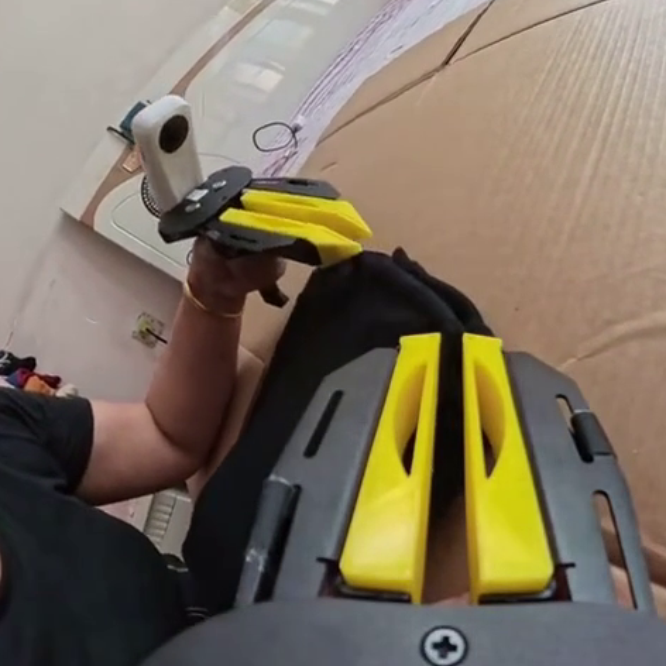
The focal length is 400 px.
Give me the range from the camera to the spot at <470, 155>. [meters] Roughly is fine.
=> 0.32
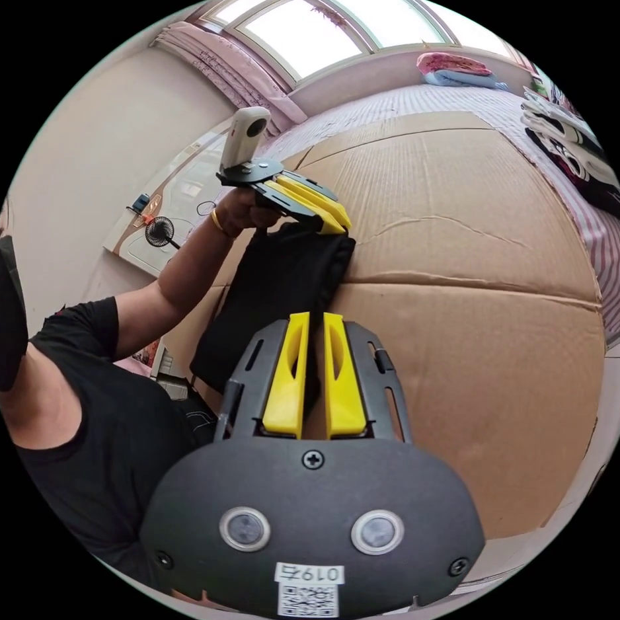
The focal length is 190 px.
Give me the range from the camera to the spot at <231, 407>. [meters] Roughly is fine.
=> 0.06
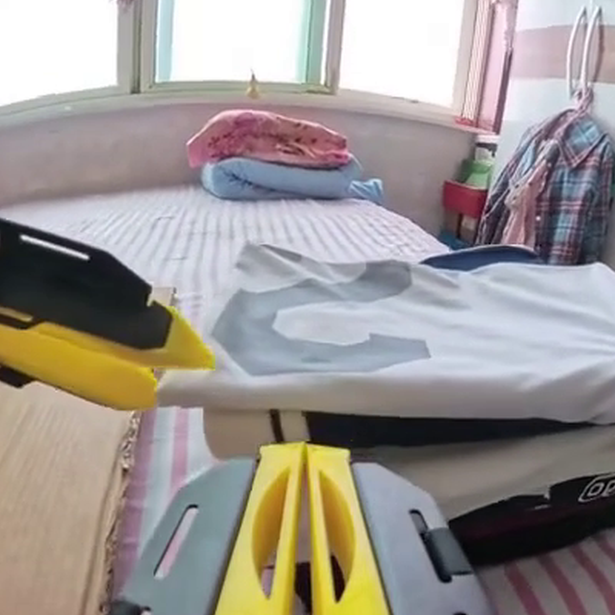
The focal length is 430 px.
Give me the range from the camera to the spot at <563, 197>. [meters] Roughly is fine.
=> 1.37
